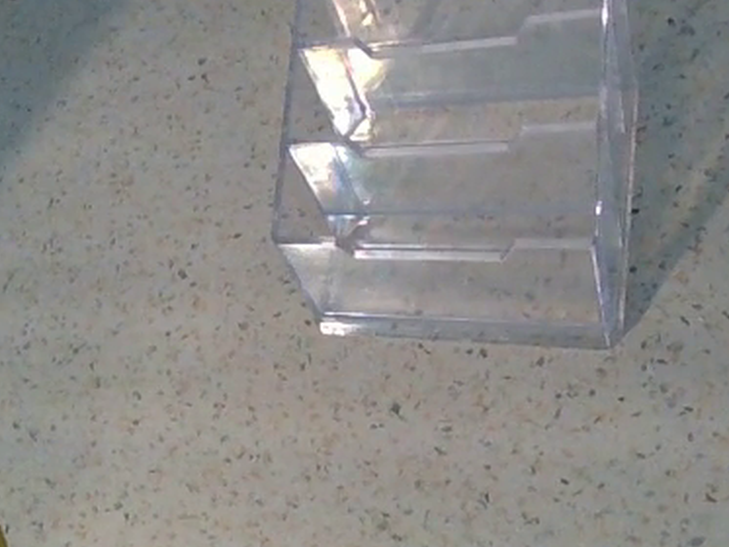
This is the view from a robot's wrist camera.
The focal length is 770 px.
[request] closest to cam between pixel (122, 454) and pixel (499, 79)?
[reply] pixel (499, 79)
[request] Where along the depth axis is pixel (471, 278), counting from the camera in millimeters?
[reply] 239
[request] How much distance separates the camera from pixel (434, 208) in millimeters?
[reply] 269
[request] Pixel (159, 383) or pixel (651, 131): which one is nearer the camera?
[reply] pixel (651, 131)
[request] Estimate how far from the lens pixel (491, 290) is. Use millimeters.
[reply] 244
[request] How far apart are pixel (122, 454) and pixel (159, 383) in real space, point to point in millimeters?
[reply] 30
